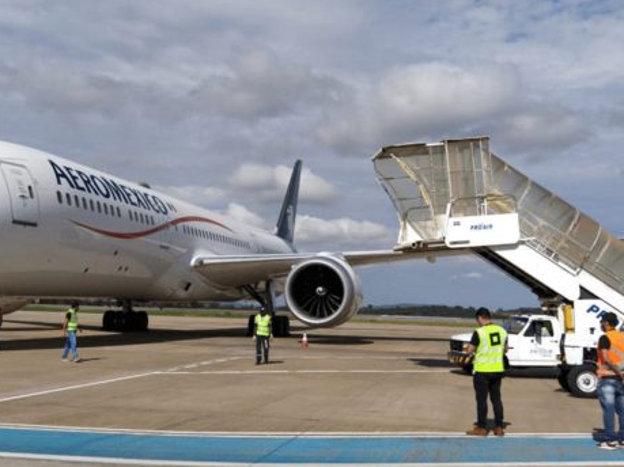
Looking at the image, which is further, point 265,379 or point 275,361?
point 275,361

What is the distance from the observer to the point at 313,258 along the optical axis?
22.5m

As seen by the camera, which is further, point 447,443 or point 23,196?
point 23,196

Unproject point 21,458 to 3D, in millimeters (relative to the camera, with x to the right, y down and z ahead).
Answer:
(-2475, 1916, 6156)

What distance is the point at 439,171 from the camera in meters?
15.4

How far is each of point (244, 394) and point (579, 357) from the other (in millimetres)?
5742

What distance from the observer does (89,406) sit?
369 inches

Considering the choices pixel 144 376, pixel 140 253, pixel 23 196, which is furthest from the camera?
pixel 140 253

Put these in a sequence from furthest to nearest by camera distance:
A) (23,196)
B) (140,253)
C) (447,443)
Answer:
(140,253) → (23,196) → (447,443)

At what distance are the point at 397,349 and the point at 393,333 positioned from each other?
15.0m

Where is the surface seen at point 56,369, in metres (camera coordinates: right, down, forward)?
(-4.85, 2.59, 13.80)

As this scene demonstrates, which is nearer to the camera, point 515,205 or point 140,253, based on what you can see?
point 515,205

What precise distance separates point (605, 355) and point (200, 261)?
1844 centimetres

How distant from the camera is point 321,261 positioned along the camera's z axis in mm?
22373

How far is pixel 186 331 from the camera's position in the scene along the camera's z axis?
30581 millimetres

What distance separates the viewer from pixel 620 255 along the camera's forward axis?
14.7 m

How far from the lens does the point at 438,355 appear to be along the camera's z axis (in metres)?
21.5

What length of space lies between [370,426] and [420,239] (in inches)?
306

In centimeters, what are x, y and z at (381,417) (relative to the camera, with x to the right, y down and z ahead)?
(86, 229, 926)

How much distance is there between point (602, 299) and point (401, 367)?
4583 millimetres

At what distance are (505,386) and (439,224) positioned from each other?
3.67 meters

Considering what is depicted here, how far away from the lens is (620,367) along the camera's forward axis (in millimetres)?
7968

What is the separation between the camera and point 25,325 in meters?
32.5
